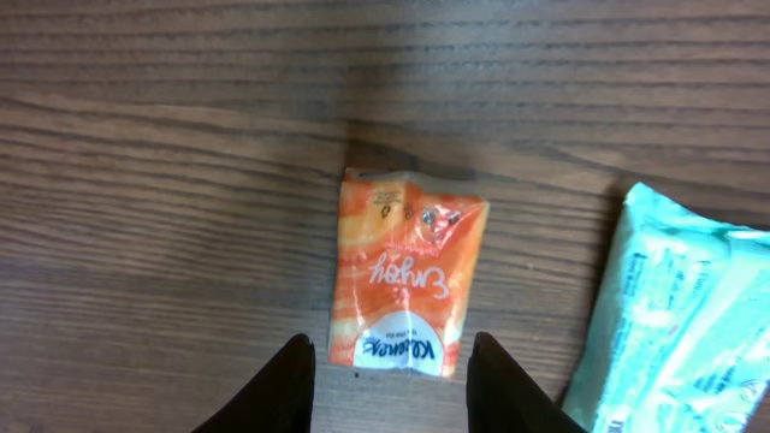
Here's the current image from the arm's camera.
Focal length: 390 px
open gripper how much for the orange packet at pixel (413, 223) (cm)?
4.7 centimeters
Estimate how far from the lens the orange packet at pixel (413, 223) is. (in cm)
13.1 centimeters
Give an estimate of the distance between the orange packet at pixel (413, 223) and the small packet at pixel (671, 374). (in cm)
12.2 centimeters
